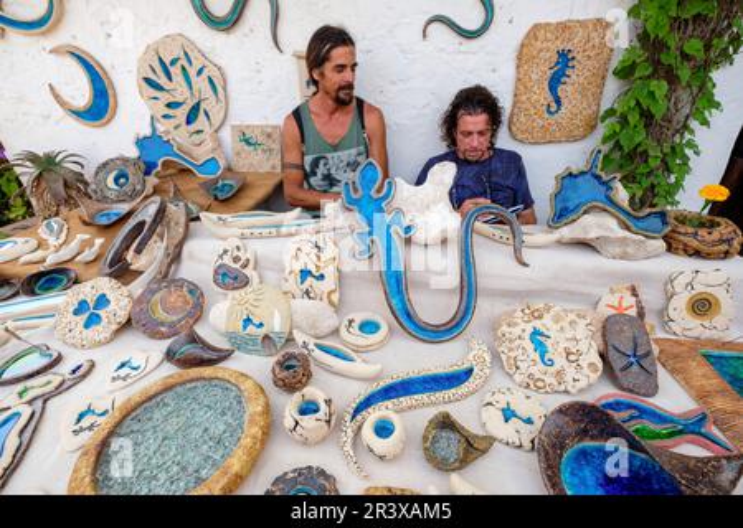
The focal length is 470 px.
- the seahorse ceramic tile at x=560, y=81 depth (from camera): 1.7 meters
- the point at x=737, y=210 observed depth: 1.9 meters
- the point at x=397, y=7 vs the ceramic art piece at x=182, y=436 nearer: the ceramic art piece at x=182, y=436
- the ceramic art piece at x=182, y=436 to the seahorse ceramic tile at x=560, y=81 straight line: 1.6 meters
- the man with curly hair at x=481, y=157 to the man with long hair at x=331, y=126 dist: 0.6 meters
- the man with curly hair at x=481, y=157 depth from viewpoint: 1.6 meters
